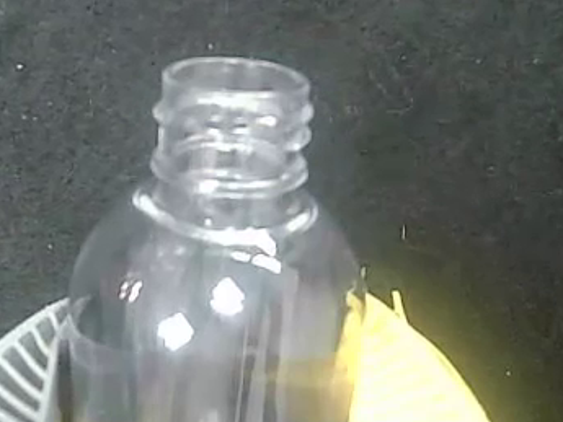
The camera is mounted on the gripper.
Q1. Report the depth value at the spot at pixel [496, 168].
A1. I'd say 0.17 m.

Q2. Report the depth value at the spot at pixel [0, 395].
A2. I'd say 0.10 m.

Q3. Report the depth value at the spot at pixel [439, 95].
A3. I'd say 0.16 m.

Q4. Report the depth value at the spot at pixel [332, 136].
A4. I'd say 0.17 m.

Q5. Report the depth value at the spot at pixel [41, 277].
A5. I'd say 0.17 m.

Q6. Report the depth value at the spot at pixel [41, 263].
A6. I'd say 0.17 m.

